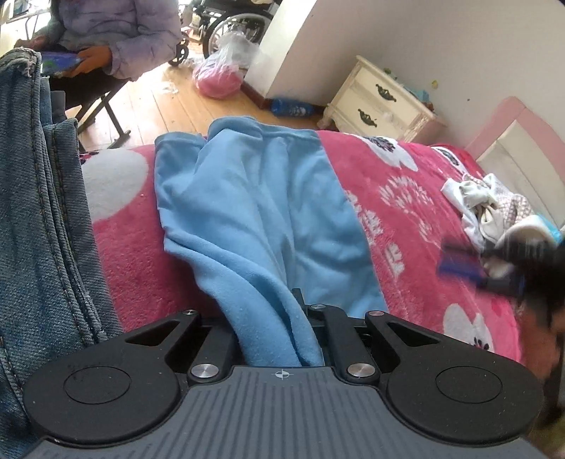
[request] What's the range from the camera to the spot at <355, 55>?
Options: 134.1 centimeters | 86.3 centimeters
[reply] 134.1 centimeters
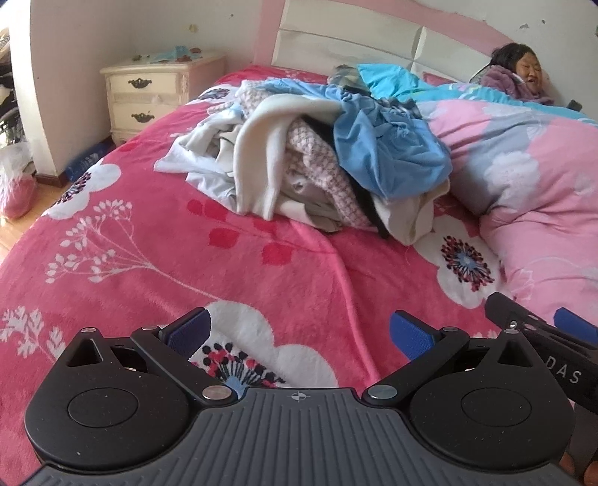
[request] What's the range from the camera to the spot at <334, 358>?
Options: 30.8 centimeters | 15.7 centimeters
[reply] 30.8 centimeters
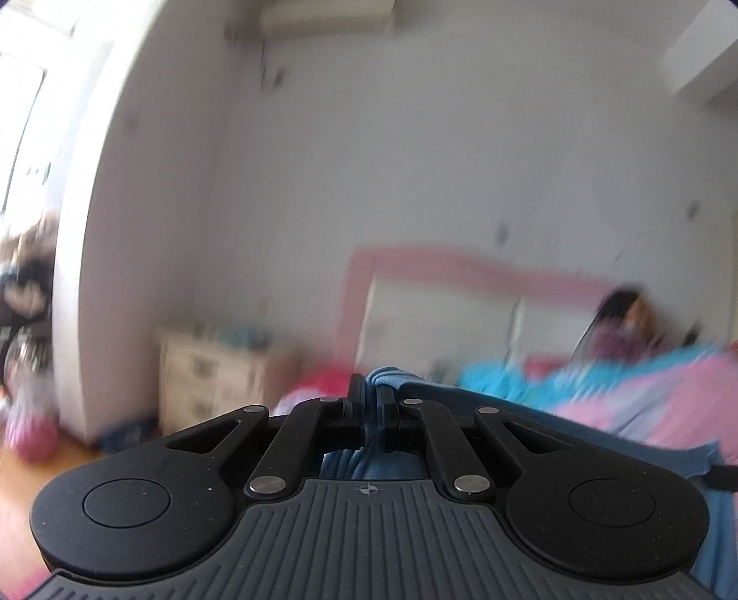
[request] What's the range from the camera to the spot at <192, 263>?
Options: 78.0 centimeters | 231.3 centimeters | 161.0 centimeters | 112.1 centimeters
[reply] 161.0 centimeters
